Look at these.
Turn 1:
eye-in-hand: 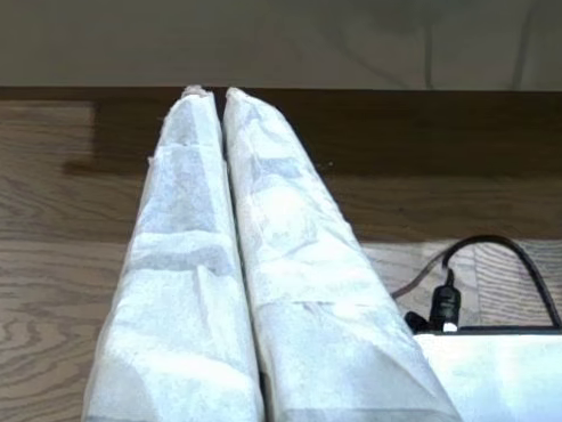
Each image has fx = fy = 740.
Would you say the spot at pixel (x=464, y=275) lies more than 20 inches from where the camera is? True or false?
True.
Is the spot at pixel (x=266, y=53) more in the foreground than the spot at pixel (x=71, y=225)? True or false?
True.
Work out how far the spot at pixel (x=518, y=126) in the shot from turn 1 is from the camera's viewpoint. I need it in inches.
The camera is 41.1 inches from the spot at pixel (x=518, y=126) in the shot from turn 1.
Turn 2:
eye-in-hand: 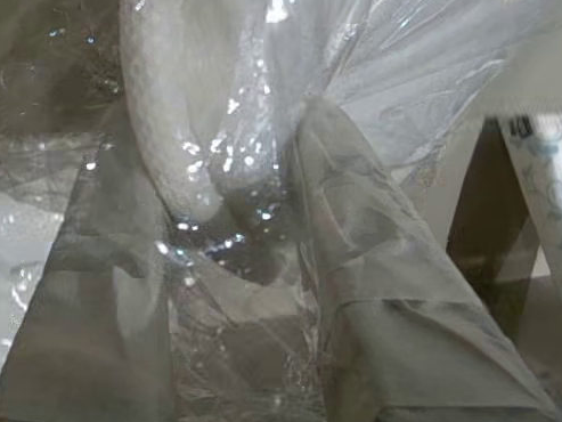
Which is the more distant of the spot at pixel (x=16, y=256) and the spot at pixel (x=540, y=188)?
The spot at pixel (x=540, y=188) is more distant.
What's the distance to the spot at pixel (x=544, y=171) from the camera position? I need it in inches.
Approximately 20.6 inches.
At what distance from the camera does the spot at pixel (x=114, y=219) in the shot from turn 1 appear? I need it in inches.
That's 36.5 inches.
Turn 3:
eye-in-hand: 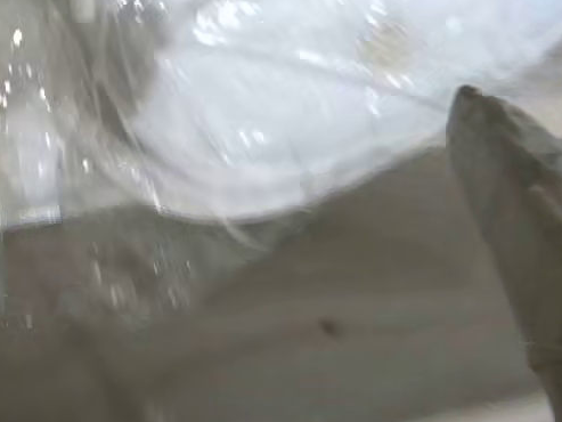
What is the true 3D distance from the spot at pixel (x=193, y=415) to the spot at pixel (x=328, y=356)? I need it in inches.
2.0 inches
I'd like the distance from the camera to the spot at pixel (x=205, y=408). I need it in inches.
It's roughly 8.5 inches from the lens.
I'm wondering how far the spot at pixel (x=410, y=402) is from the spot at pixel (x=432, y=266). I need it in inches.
I'd say 2.7 inches.
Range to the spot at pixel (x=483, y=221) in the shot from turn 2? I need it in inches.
Somewhere near 23.1 inches.
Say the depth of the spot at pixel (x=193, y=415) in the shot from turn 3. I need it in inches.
It's 8.4 inches away.
